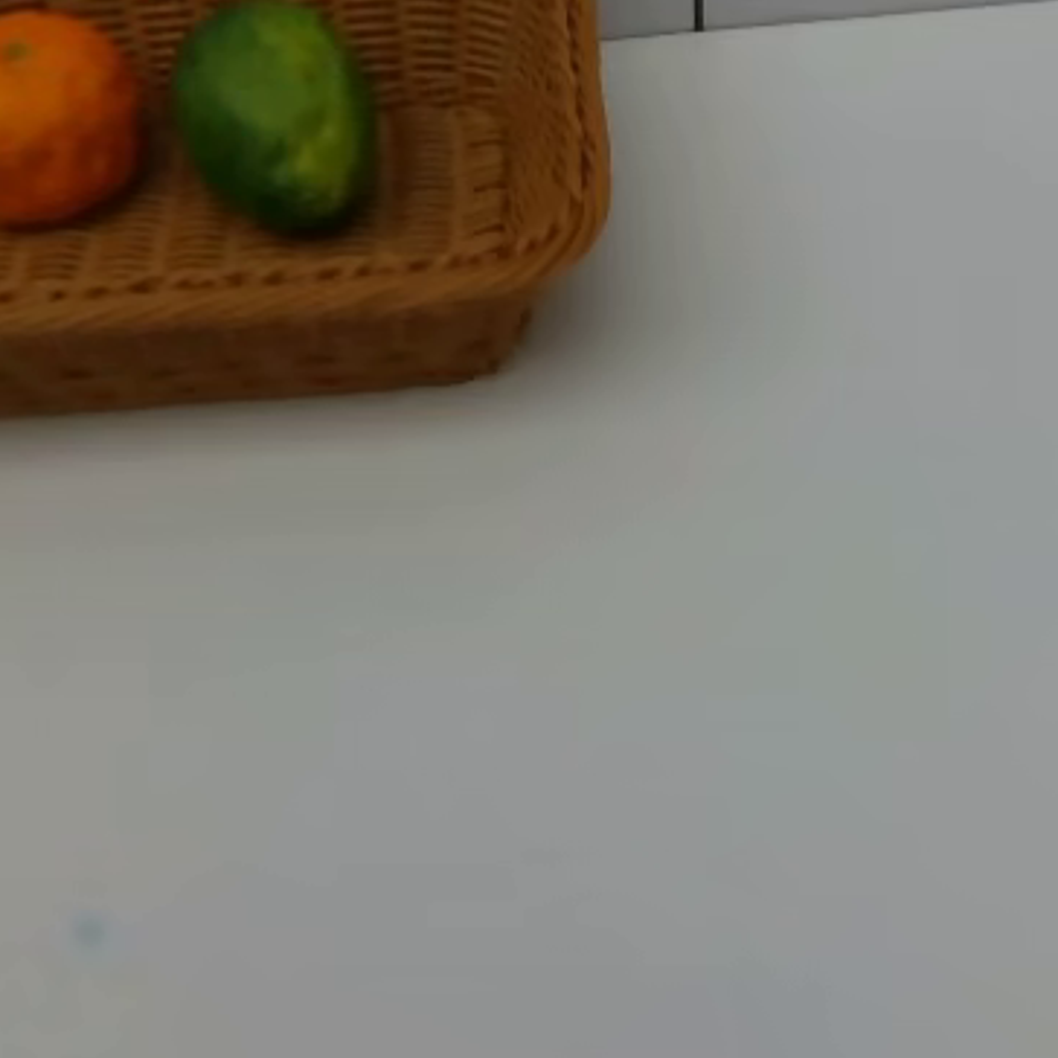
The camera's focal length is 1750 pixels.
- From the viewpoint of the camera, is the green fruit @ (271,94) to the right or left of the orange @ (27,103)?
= right
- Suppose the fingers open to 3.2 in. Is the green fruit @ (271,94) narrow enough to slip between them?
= Yes
